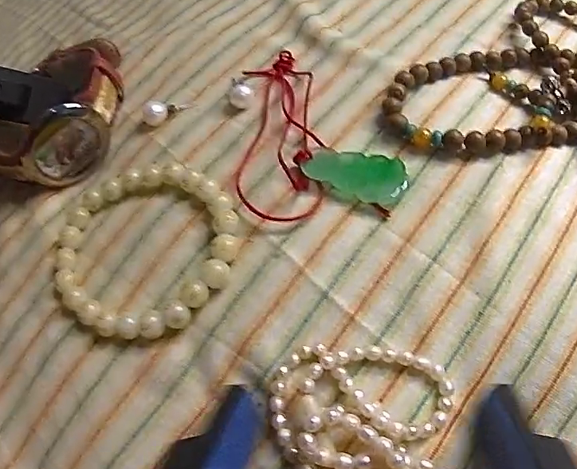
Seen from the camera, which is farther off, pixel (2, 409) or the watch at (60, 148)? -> watch at (60, 148)
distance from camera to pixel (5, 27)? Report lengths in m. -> 0.223
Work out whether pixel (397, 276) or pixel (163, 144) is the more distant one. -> pixel (163, 144)
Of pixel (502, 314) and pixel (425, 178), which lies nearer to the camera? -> pixel (502, 314)
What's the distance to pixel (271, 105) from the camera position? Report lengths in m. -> 0.162
